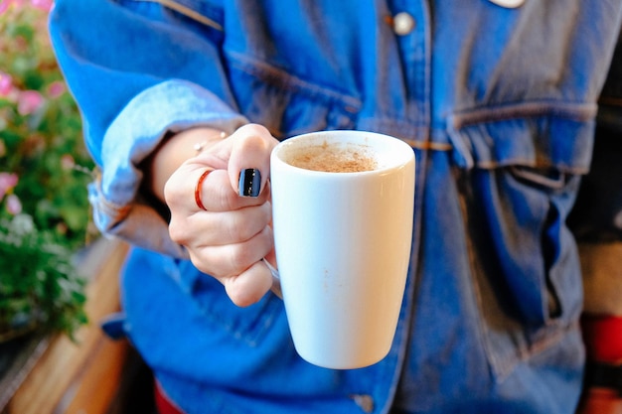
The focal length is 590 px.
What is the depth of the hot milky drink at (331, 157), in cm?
45.1
